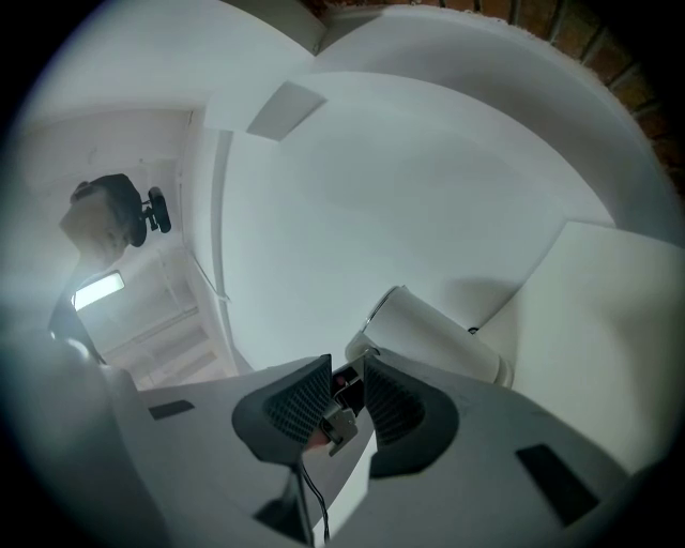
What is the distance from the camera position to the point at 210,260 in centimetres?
94.9

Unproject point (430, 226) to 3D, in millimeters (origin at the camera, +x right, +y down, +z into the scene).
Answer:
(178, -108, 321)

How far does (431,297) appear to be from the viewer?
0.368 metres

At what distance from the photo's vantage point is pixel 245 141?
50.9 cm

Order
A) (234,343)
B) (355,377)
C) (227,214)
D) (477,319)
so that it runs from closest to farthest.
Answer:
(355,377) < (477,319) < (227,214) < (234,343)

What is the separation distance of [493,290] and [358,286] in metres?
0.345

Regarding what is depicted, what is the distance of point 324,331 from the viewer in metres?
0.609

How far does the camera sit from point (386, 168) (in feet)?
1.057

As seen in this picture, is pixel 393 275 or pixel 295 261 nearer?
pixel 393 275

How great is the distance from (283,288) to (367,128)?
62.4 cm

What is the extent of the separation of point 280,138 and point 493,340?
31.46 inches

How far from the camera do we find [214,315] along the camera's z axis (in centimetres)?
147.8

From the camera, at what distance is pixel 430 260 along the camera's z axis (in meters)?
0.344

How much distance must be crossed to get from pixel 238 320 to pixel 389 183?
1406mm

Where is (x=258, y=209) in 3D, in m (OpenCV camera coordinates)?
(-0.368, -0.274, 0.583)

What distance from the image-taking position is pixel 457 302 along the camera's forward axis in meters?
0.340

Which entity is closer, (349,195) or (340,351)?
(349,195)
